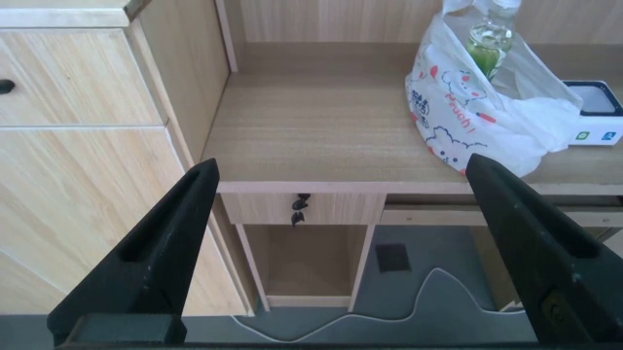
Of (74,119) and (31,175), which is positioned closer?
(74,119)

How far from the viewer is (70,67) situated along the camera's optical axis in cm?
34.5

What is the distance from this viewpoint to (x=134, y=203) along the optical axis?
1.711ft

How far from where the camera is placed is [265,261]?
853mm

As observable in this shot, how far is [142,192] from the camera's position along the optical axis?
0.50 m

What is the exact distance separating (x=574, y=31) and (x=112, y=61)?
89.5 cm

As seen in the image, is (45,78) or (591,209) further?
(591,209)

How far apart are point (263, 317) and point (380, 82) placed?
0.75m

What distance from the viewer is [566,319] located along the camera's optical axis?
0.252 ft

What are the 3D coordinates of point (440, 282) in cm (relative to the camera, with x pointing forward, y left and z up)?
(100.7, -40.5, -29.9)

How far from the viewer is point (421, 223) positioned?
0.57m

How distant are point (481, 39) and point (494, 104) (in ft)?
0.37

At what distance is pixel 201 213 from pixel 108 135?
15.21 inches

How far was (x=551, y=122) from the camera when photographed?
0.41 m

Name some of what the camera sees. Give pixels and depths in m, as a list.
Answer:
- bag (467, 107): 0.441 m

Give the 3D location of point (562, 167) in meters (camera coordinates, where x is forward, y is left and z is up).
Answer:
(0.502, -0.396, 0.033)

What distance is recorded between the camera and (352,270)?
820 mm

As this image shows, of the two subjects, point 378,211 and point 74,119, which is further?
point 378,211
